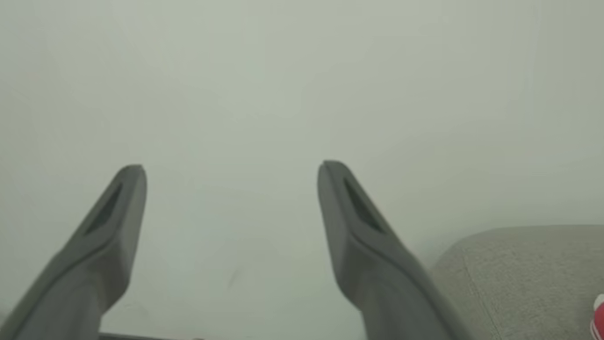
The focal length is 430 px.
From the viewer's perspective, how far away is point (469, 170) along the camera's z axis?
0.565 m

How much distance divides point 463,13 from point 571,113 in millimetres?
163

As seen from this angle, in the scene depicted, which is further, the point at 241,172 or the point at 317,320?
the point at 317,320

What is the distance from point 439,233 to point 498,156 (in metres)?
0.118

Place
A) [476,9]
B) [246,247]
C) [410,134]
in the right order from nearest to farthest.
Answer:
1. [476,9]
2. [410,134]
3. [246,247]

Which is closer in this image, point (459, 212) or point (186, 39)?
point (186, 39)

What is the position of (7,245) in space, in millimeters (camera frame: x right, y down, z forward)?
(-490, 129, 653)

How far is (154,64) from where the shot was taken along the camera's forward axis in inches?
20.63

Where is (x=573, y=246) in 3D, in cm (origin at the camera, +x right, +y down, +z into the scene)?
(25.2, 7.2, 47.0)

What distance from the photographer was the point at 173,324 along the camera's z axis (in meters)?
0.705

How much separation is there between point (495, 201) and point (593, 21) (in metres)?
0.215

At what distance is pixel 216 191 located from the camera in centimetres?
59.5

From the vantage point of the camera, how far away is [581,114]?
1.745 feet

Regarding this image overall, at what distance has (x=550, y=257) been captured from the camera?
0.454m

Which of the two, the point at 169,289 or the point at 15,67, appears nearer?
the point at 15,67

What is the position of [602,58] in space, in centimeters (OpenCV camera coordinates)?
(30.2, -11.4, 50.6)

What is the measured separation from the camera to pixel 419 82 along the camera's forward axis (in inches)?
20.60

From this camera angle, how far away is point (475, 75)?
1.700ft

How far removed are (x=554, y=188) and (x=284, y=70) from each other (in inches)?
13.39

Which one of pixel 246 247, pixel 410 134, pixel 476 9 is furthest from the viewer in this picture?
pixel 246 247

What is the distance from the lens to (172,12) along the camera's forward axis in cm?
49.8

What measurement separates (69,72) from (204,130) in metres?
0.197

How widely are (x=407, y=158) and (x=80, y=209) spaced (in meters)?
0.469
